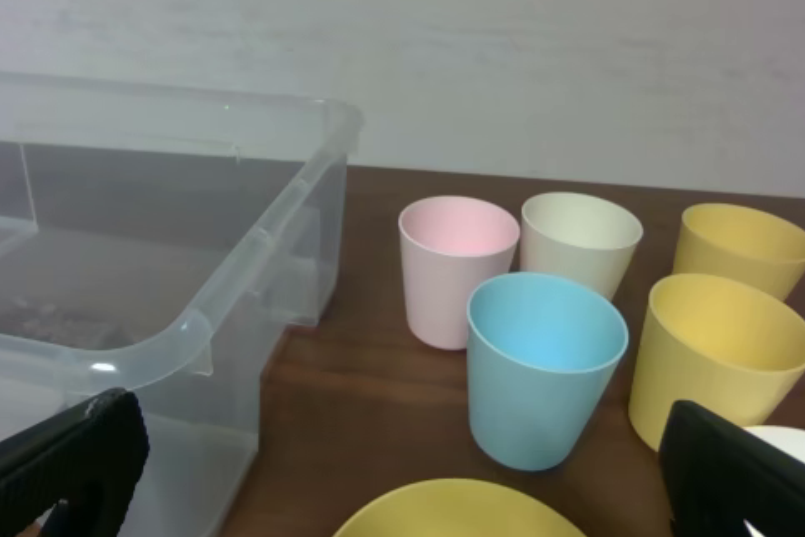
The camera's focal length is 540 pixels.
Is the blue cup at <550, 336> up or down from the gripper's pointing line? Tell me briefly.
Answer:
Move the gripper down.
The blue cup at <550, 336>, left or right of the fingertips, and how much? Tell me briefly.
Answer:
It comes to 8.7 cm to the right.
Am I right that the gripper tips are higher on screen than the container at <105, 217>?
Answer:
No.
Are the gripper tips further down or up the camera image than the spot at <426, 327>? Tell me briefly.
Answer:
In the camera image, the gripper tips appear further down.
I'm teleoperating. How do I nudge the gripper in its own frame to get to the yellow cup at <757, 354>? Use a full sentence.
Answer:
The gripper should go 19.5 cm to the right, 10.4 cm down and 16.8 cm forward.
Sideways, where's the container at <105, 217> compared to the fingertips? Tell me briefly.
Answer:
I'd say 23.6 cm to the left.
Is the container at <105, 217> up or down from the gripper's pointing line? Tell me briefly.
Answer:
Move down.
